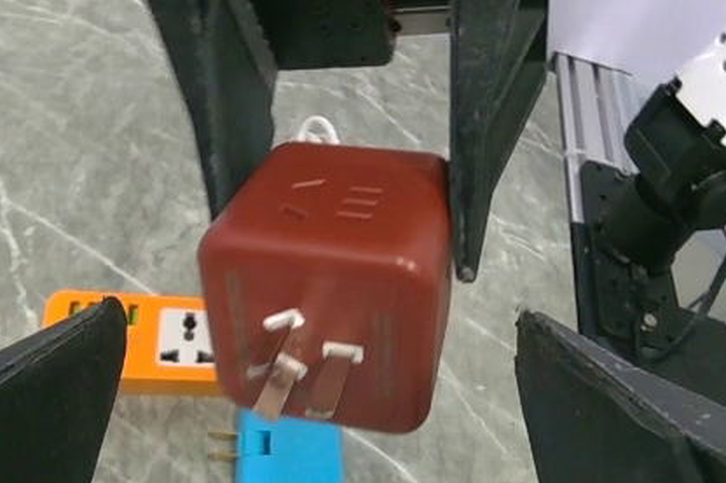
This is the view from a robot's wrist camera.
The horizontal direction the blue plug must move in the image to reach the orange power strip is left.
Toward the blue plug, the orange power strip must move in the image in this vertical direction: down.
